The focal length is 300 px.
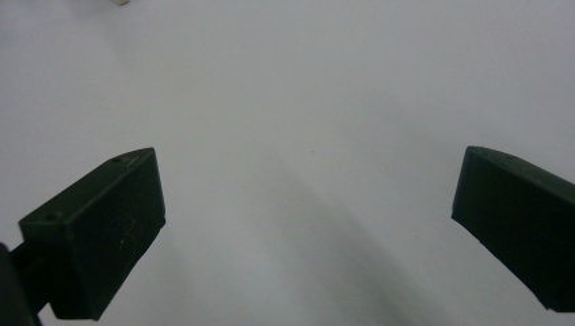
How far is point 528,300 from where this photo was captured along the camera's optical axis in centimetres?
12.5

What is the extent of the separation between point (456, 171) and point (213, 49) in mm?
195

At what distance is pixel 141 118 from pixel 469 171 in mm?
200

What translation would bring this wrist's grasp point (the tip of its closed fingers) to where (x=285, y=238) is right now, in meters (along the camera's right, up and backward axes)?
(-0.010, -0.032, -0.039)

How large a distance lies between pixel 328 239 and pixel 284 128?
0.076 metres

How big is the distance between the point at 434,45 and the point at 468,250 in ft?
0.482

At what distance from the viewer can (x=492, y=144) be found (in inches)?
6.45

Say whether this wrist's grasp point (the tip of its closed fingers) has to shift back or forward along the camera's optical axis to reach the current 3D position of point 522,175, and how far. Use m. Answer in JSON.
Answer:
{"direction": "back", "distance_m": 0.043}

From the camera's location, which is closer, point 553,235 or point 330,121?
point 553,235

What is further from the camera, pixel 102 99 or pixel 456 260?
pixel 102 99

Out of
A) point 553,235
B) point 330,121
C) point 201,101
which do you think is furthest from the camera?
point 201,101

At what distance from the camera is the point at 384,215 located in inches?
5.95

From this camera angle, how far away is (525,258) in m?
0.069

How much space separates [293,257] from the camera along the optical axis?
14.6 centimetres

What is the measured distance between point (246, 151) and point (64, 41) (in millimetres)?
225

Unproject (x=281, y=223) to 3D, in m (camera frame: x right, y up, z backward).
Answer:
(-0.003, -0.032, -0.156)

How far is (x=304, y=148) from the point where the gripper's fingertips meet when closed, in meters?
0.067

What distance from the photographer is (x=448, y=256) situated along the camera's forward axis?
0.138m

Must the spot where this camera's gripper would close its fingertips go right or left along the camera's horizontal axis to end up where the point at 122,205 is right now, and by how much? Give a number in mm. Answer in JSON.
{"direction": "left", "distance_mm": 48}

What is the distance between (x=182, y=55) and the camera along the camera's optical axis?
23.8cm

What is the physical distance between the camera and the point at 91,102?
0.221 metres

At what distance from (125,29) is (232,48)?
11.3 cm

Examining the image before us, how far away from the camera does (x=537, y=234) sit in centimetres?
6.6

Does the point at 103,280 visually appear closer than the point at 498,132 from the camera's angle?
Yes

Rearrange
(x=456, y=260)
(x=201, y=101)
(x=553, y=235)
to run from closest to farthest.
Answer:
(x=553, y=235), (x=456, y=260), (x=201, y=101)

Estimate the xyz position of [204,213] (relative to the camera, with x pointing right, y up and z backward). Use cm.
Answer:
(-4.6, -2.8, -16.4)

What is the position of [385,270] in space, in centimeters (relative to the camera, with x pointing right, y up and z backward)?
(4.6, -5.1, -13.7)
